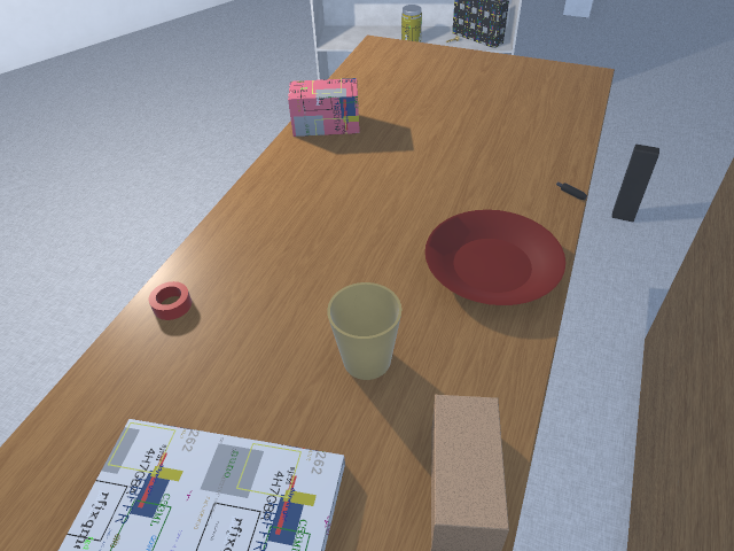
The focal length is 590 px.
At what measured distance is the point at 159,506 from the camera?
55.7cm

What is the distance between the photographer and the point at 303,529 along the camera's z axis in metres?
0.538

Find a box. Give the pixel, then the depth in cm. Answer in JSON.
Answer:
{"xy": [467, 475], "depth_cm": 51.8}

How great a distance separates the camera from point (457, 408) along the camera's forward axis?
56.6 cm

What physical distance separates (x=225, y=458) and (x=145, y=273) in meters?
1.428

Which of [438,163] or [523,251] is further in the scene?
[438,163]

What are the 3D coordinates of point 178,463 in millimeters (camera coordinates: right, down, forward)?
(-188, 187, 588)

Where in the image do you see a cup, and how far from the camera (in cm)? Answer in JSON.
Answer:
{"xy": [365, 319], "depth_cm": 68.6}

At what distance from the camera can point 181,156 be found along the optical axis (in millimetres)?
2345

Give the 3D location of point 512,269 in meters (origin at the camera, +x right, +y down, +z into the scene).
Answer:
(0.193, -0.008, 0.784)

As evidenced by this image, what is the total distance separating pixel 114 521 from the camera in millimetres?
549

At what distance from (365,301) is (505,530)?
282mm

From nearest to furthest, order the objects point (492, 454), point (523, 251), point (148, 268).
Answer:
point (492, 454), point (523, 251), point (148, 268)

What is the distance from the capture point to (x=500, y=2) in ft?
7.037

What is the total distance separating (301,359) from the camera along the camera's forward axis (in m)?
0.696

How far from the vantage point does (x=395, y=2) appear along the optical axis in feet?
7.707

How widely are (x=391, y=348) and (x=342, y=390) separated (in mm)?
76

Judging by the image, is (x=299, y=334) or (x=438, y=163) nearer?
(x=299, y=334)

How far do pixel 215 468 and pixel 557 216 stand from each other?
583 millimetres
